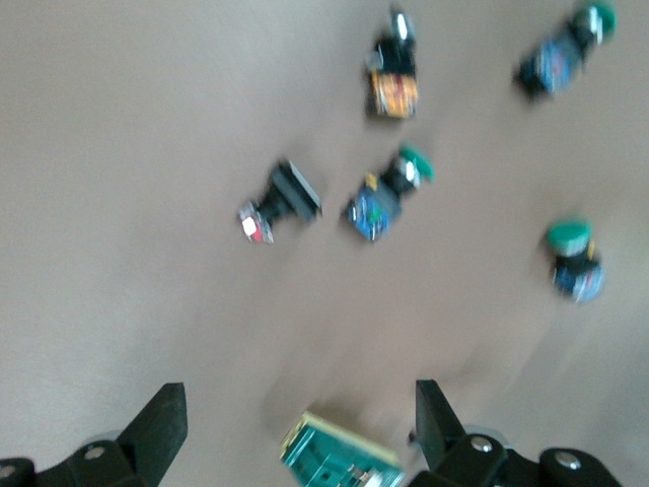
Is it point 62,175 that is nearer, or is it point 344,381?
point 62,175

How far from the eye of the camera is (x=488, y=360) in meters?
0.419

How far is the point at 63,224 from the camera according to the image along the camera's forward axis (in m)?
0.298

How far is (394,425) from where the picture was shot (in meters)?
0.410

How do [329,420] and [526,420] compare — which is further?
[526,420]

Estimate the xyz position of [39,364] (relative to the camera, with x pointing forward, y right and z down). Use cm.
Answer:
(31.8, -23.6, 9.8)

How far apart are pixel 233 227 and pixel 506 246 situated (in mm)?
265

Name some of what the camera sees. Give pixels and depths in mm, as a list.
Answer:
- load switch (339, 462): 349 mm

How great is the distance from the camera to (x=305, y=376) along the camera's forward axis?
0.374 m

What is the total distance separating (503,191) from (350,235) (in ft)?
0.514

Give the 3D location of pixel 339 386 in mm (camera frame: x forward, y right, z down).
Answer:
(384, 12, 138)

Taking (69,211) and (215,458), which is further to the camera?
(215,458)

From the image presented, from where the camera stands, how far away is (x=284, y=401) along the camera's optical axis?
0.374 meters

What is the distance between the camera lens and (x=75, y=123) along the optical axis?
0.284 m

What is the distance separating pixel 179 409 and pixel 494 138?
34.0 cm

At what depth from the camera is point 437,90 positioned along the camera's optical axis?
33.7cm

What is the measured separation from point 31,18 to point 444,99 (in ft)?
1.028

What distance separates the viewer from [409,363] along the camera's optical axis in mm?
396
